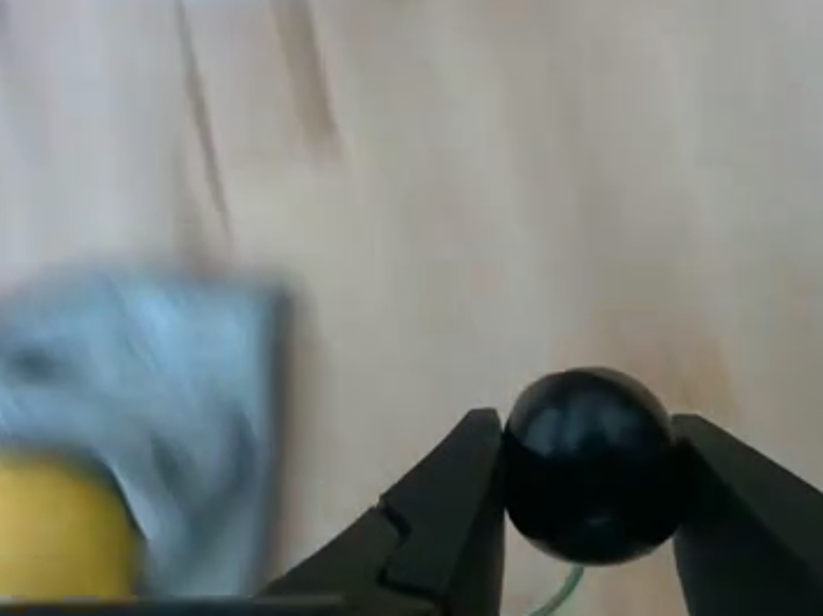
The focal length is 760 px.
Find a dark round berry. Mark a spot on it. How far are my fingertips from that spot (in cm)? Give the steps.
Where the fingertips would meet: pixel (585, 444), depth ≈ 11.0 cm
Dark round berry: pixel (589, 466), depth ≈ 9.2 cm
Ahead = object depth - fingertip depth = 9.2 - 11.0 = -1.8 cm
Right of the fingertips ≈ -0.1 cm
Down from the fingertips ≈ 0.0 cm
Straight-line distance = √(ahead² + right² + down²) = √((-1.8)² + (-0.1)² + 0.0²) = 1.8 cm
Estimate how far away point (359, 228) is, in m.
0.256
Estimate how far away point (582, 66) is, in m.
0.232
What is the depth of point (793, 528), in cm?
6.9
